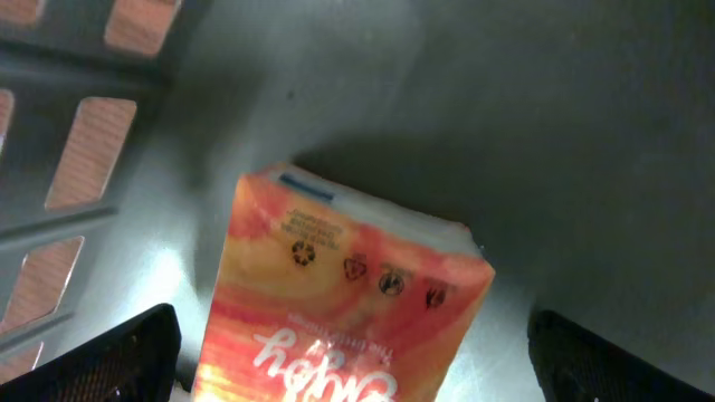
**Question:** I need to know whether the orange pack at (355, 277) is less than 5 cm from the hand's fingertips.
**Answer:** Yes

